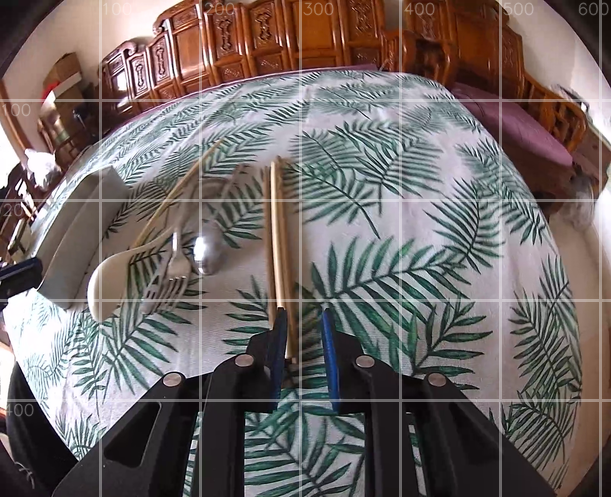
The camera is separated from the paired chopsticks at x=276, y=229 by 18.5 cm.
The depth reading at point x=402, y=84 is 37.7 cm.
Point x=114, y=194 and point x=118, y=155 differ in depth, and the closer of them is point x=114, y=194.
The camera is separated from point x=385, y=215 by 18.4 cm.
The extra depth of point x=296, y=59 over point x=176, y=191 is 62.3 cm.
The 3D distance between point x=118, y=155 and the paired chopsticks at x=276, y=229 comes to 52.7 cm.
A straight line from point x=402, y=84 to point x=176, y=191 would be 49.1 cm long.
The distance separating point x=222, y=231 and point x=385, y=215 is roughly 14.0 cm.
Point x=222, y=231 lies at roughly 19.9 cm from the camera.
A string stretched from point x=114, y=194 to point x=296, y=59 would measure 111.7 cm.
